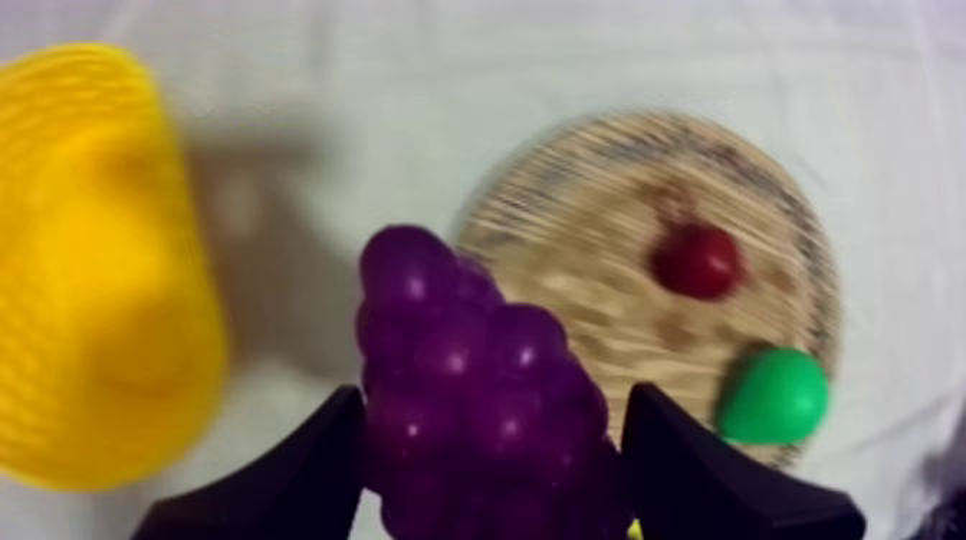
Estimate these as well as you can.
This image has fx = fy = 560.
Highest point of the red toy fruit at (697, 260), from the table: 5.1cm
